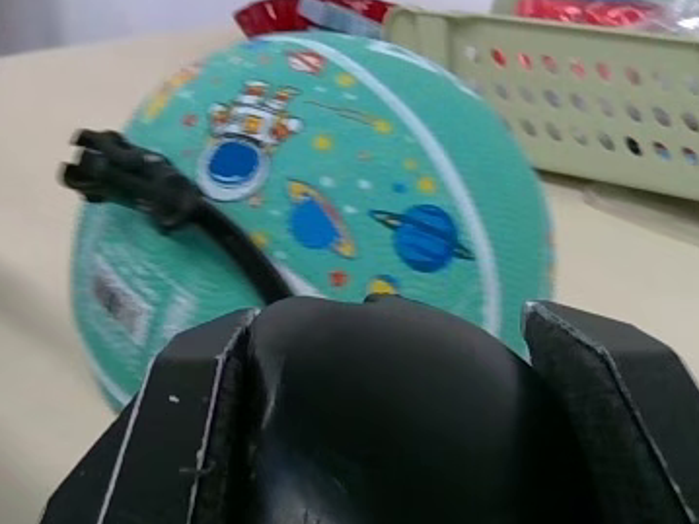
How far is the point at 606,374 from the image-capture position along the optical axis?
7.2 cm

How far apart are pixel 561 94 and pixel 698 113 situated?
88 millimetres

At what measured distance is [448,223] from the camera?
0.739ft

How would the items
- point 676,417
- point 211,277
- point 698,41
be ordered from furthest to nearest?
point 698,41 > point 211,277 > point 676,417

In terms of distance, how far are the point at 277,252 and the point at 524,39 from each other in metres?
0.379

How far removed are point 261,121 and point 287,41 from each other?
4.0 centimetres

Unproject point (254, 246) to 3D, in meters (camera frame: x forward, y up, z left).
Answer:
(0.200, 0.004, 0.025)

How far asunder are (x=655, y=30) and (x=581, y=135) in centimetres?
10.7

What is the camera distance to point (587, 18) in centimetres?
67.1

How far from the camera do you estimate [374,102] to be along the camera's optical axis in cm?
23.5

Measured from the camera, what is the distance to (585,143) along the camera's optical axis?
536 millimetres

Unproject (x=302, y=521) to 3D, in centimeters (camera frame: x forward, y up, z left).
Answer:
(6.6, -2.3, 0.4)

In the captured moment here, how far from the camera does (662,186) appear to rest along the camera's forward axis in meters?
0.520

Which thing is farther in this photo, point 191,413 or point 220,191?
point 220,191

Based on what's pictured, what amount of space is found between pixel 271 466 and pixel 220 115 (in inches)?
7.06

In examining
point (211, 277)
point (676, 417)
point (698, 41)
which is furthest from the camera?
point (698, 41)

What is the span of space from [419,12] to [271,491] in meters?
0.525

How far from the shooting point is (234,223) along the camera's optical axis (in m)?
0.202

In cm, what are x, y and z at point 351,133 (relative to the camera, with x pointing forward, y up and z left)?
(22.8, 3.8, -0.1)

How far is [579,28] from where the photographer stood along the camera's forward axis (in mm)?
510

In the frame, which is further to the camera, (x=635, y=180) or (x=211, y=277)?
(x=635, y=180)

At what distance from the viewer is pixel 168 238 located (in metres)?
0.216
